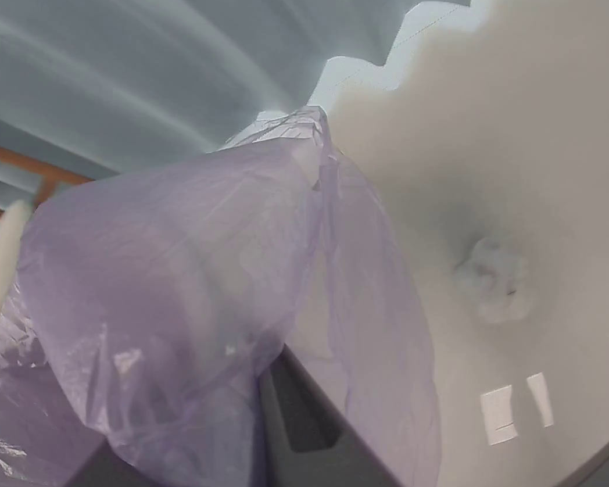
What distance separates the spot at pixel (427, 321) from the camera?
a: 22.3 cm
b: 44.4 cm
b
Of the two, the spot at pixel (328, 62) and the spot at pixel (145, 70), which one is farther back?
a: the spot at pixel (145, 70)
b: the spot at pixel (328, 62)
b
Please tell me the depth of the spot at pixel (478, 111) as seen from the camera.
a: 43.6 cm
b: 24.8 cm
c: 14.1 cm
a
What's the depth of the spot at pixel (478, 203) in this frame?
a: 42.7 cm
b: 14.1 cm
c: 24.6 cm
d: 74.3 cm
a
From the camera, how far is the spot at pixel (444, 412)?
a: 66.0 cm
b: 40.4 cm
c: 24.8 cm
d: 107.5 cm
b
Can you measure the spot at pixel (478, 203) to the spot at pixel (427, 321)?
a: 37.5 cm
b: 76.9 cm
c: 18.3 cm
c
